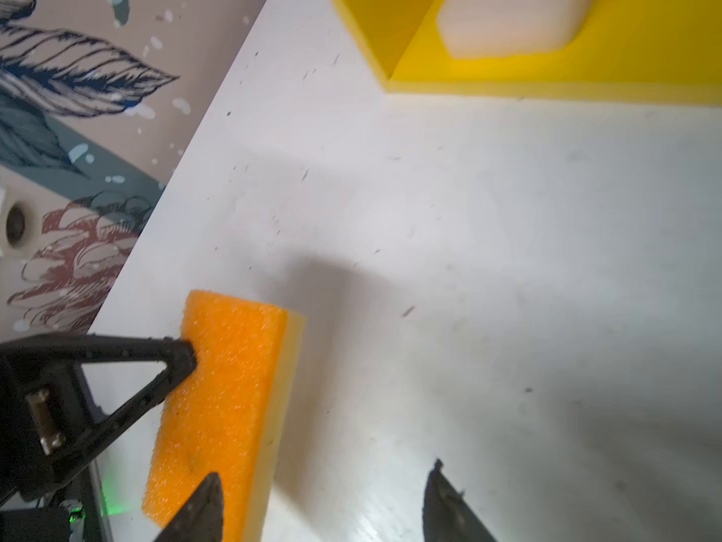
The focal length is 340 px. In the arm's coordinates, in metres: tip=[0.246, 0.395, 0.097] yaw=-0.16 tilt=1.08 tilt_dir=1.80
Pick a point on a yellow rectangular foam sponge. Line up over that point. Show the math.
Yellow rectangular foam sponge: at (223, 415)
Going straight down, the gripper lands at: (427, 486)
Gap right in the image ≈ -0.075 m
Gap up in the image ≈ 0.029 m
Image right, in the arm's axes = (cos(yaw), sin(yaw)) = (cos(-0.16), sin(-0.16)) = (0.987, -0.159)
Image up, in the arm's axes = (-sin(yaw), cos(yaw)) = (0.159, 0.987)
Move = gap right * image right + gap up * image up = -0.075 * (0.987, -0.159) + 0.029 * (0.159, 0.987) = (-0.069, 0.041) m
New position = tip + move = (0.246, 0.395) + (-0.069, 0.041) = (0.177, 0.436) m
Length of the move = sqrt((-0.069)^2 + 0.041^2) = 0.080 m
Lined up before moving (within 0.02 m)? 0.080 >= 0.02, so no
